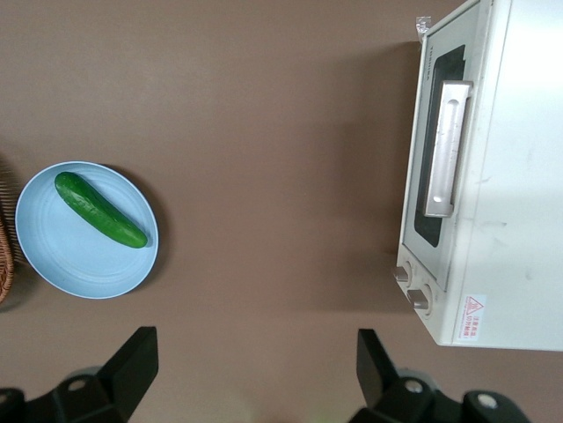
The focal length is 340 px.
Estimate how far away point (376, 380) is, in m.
0.106
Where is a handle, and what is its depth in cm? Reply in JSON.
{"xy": [442, 147], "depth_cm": 33.8}
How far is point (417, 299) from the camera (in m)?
0.412
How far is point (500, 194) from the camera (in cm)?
32.8
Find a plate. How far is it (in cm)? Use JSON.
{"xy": [54, 256], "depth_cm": 55.7}
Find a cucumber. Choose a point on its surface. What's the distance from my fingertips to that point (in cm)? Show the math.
Where the fingertips would meet: pixel (264, 328), depth: about 15.5 cm
Cucumber: pixel (99, 208), depth: about 51.1 cm
Ahead = object depth - fingertip depth = 51.1 - 15.5 = 35.6 cm
Right of the fingertips: about -27.2 cm
Down from the fingertips: about -5.9 cm
Straight-line distance = sqrt(ahead^2 + right^2 + down^2) = sqrt(35.6^2 + (-27.2)^2 + (-5.9)^2) = 45.2 cm
